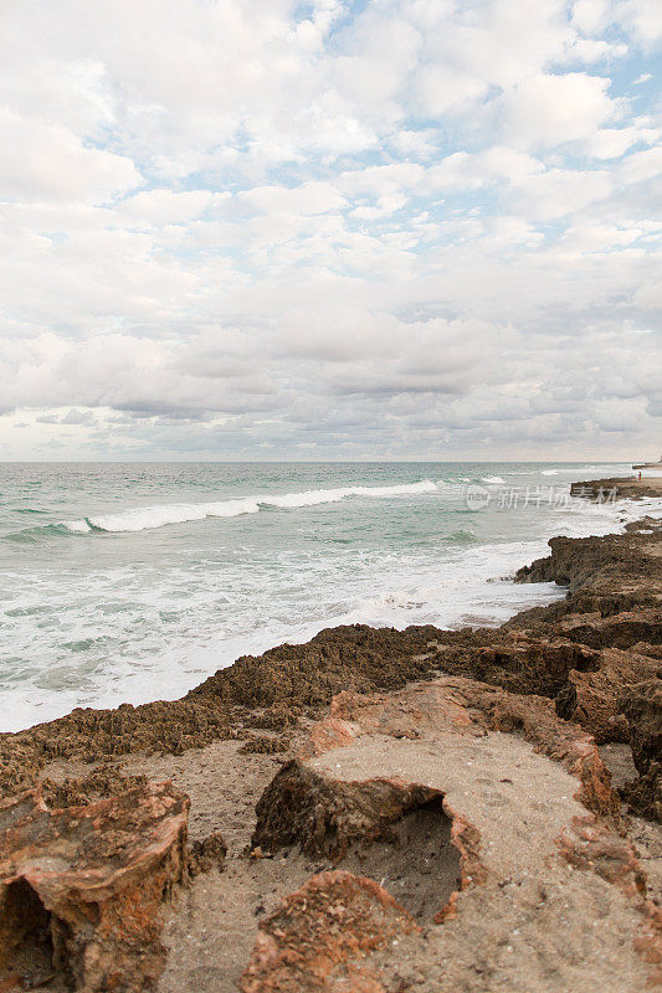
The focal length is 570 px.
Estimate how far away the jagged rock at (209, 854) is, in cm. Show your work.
Opposite edges: (220, 833), (192, 877)
Actual span ~ 26.5 cm
Apparent span = sqrt((220 - 192)**2 + (877 - 833)**2) = 52 px
Distance from the camera = focal length * actual span / apparent span = 570 * 26.5 / 52 = 290.5 cm
